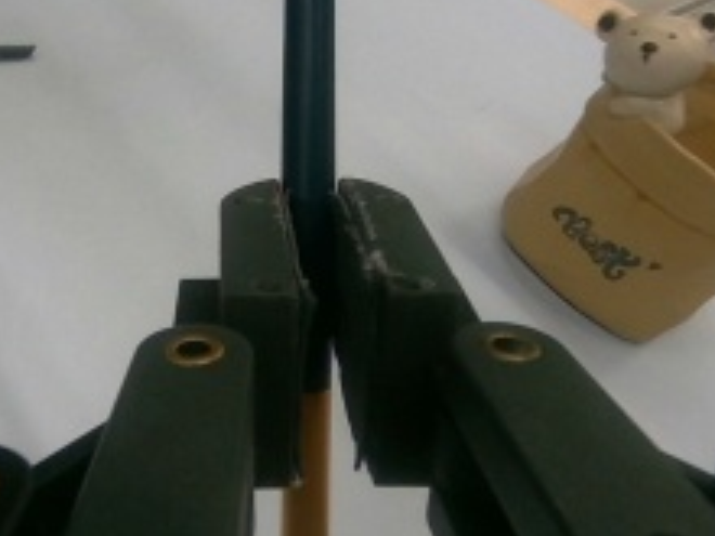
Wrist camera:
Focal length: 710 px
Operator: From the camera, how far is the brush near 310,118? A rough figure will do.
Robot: The brush near 310,118 lies at roughly 10 centimeters from the camera.
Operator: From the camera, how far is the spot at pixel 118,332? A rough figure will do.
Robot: The spot at pixel 118,332 lies at roughly 22 centimeters from the camera.
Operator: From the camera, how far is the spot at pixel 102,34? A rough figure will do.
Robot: The spot at pixel 102,34 lies at roughly 32 centimeters from the camera.
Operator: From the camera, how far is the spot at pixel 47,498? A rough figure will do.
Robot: The spot at pixel 47,498 lies at roughly 6 centimeters from the camera.
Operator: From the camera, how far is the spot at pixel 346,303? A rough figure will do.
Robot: The spot at pixel 346,303 lies at roughly 10 centimeters from the camera.
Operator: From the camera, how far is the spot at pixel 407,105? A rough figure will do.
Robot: The spot at pixel 407,105 lies at roughly 34 centimeters from the camera.
